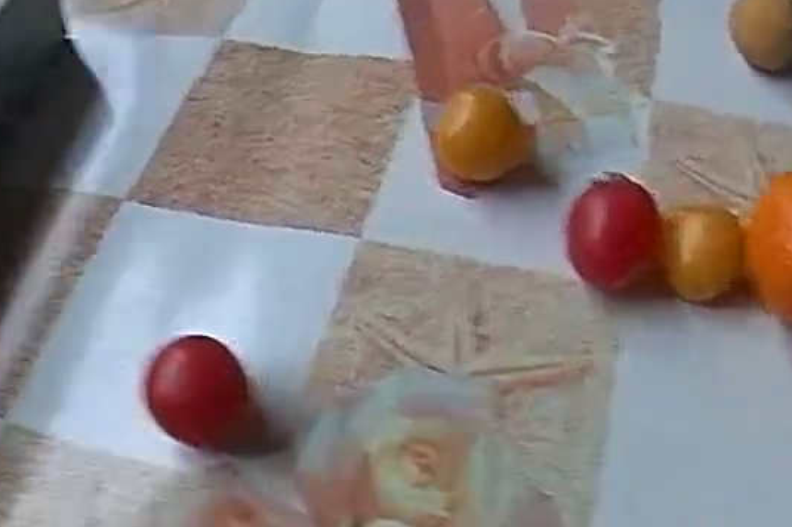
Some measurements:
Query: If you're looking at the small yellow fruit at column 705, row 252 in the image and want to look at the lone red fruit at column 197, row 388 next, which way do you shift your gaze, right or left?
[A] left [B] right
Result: A
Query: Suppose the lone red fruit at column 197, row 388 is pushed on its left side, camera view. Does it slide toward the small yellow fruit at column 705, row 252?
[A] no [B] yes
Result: B
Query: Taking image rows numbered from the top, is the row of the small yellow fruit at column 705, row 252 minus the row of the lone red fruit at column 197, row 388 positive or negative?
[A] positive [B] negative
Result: B
